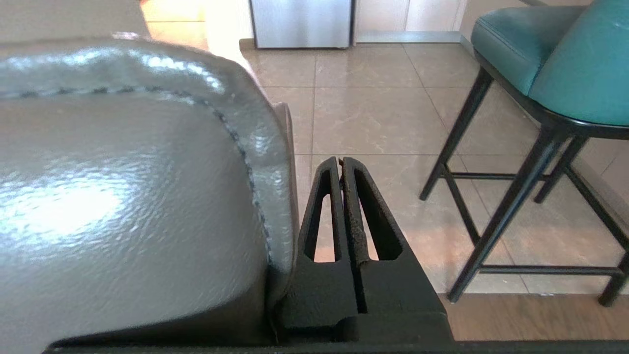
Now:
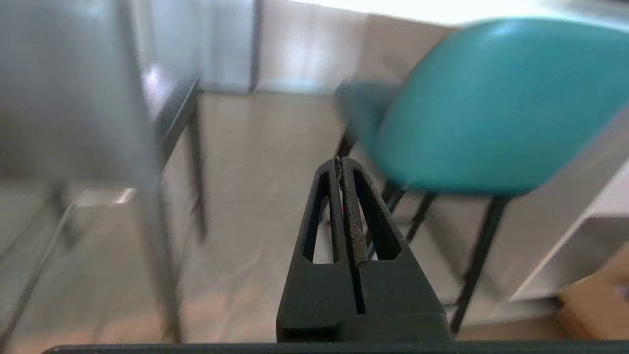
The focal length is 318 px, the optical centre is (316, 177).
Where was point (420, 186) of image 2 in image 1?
[605, 121]
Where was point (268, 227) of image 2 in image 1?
[381, 180]
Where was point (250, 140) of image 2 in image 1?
[354, 95]
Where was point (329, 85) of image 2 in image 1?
[436, 30]
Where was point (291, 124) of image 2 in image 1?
[395, 77]
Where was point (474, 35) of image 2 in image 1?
out of view
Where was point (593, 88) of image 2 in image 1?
out of view
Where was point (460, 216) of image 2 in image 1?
[612, 171]
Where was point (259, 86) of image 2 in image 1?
[357, 40]
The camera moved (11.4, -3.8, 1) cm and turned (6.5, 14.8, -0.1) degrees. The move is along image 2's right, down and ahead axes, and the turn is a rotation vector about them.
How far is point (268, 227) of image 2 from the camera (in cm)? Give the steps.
Match in image 1: (381, 180)
Lens distortion: small
Corrected for the turn = (381, 180) rotated by (-6.5, -14.8, 0.1) degrees = (298, 216)
Shift in x = 298 - 268 = 30 px
Pixels from centre = 298 - 316 = -18 px
Depth = (focal length * move right - pixels from centre * move ahead) / shift = (318 * 11.4 - (-18) * 1) / 30 = (3625.2 - (-18)) / 30 = 3643.2 / 30 = 121.4 cm
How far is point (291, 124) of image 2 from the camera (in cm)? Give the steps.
Match in image 1: (395, 77)
Lens distortion: small
Corrected for the turn = (395, 77) rotated by (-6.5, -14.8, 0.1) degrees = (310, 118)
Shift in x = 310 - 291 = 19 px
Pixels from centre = 310 - 316 = -6 px
Depth = (focal length * move right - pixels from centre * move ahead) / shift = (318 * 11.4 - (-6) * 1) / 19 = (3625.2 - (-6)) / 19 = 3631.2 / 19 = 191.1 cm
